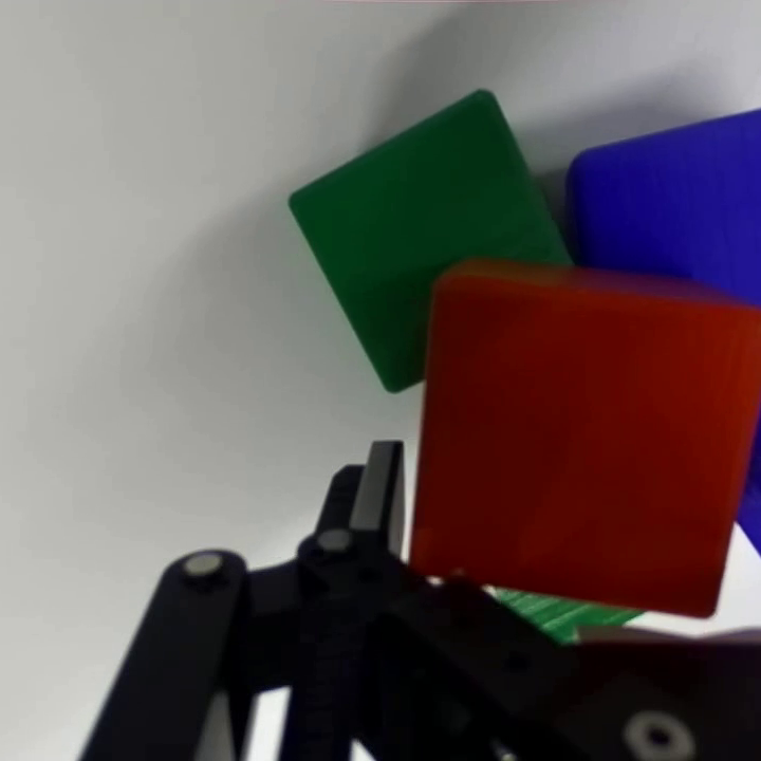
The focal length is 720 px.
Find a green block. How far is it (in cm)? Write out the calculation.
Position in the image: (431, 204)
Edges: (336, 295), (536, 188)
Size in the image = √((536 − 336)² + (295 − 188)²) = 227 px
Actual size ≈ 4.9 cm
Distance from the camera = focal length × actual size ÷ size in the image = 720 × 4.9 ÷ 227 = 15.5 cm
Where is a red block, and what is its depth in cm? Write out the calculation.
Position in the image: (596, 373)
Edges: (424, 410), (748, 456)
Size in the image = √((748 − 424)² + (456 − 410)²) = 327 px
Actual size ≈ 4.9 cm
Distance from the camera = focal length × actual size ÷ size in the image = 720 × 4.9 ÷ 327 = 10.8 cm
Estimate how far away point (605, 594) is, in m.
0.115
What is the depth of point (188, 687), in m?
0.083
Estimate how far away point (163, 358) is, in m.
0.222
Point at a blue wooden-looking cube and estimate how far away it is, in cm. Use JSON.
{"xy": [694, 197], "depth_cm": 14.6}
